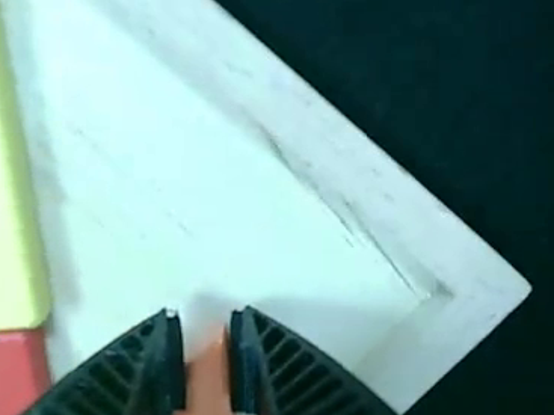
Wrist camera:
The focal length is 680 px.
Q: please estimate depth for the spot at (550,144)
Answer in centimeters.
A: 12.4 cm
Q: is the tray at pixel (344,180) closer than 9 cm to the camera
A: Nope
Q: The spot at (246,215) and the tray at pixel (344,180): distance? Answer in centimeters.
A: 1.8 cm
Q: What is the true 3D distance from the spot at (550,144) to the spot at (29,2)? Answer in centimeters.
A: 9.1 cm
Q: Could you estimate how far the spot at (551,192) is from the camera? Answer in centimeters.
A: 12.6 cm
